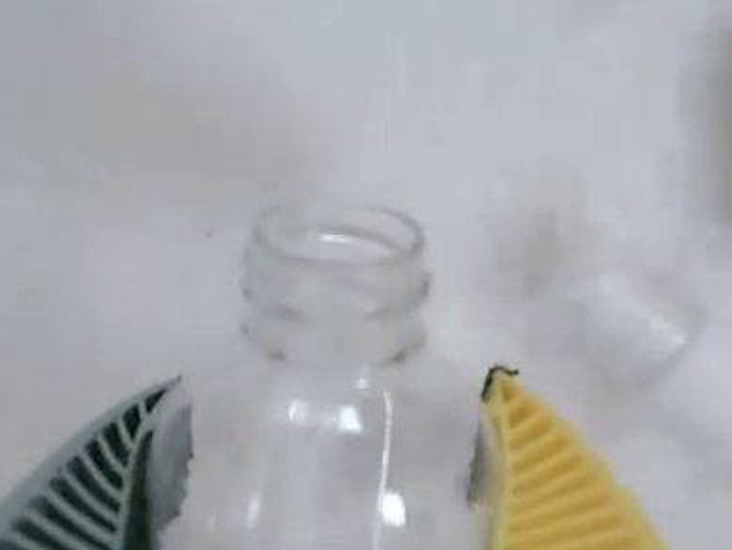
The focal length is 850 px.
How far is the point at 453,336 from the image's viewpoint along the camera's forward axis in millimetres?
165

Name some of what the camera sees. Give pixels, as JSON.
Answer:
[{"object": "bottle", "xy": [333, 457]}]

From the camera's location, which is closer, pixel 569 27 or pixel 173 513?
pixel 173 513

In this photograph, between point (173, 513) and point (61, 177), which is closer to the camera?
point (173, 513)

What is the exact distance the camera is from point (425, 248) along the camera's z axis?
0.161 metres

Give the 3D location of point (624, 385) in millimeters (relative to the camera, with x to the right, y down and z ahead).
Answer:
(49, 21, 167)

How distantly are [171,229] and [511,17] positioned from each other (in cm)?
7.3

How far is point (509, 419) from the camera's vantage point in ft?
0.386

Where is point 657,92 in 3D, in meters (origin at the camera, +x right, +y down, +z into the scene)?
(0.052, -0.032, 0.157)

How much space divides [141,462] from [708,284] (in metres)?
0.110

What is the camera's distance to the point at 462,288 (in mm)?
163

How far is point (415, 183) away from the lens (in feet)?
0.521

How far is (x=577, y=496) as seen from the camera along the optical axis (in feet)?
0.341

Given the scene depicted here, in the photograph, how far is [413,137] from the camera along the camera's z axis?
6.19 inches

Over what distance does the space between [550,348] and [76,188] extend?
96 mm

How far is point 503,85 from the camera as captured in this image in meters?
0.156

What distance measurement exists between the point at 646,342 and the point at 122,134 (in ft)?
0.348
